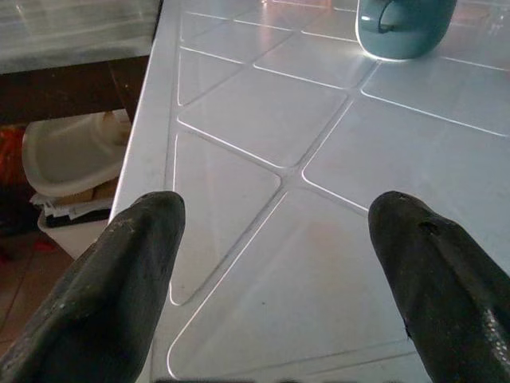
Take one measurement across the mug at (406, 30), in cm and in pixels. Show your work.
Actual span ≈ 7.2 cm
Endpoints: (356, 30), (446, 30)
Span in pixels = 446 − 356 = 90 px
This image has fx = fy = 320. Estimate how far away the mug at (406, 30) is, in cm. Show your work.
Distance from the camera = focal length × actual span / span in pixels = 320 × 7.2 / 90 = 25.6 cm
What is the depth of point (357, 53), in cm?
28.7
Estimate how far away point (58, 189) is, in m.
0.848
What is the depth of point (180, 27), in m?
0.394
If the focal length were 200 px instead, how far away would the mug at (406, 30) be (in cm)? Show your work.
Distance from the camera = focal length × actual span / span in pixels = 200 × 7.2 / 90 = 16.0 cm
